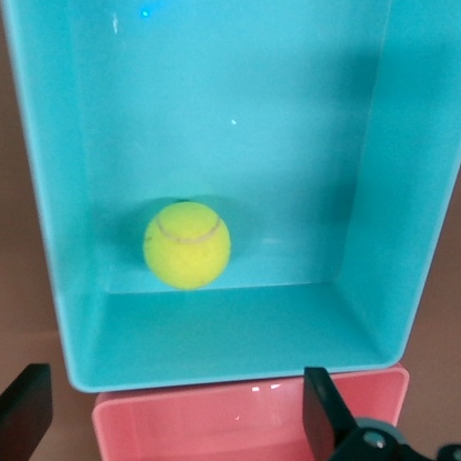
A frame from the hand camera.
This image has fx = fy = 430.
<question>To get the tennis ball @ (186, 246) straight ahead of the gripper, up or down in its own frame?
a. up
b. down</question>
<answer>a</answer>
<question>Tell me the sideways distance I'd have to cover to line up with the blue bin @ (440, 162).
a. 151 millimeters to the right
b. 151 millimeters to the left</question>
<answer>a</answer>
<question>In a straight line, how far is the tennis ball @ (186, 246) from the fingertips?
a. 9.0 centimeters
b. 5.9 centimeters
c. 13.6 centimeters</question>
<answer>c</answer>
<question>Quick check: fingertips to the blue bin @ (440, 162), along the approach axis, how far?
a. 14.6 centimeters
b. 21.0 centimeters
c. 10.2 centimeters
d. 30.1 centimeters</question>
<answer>c</answer>
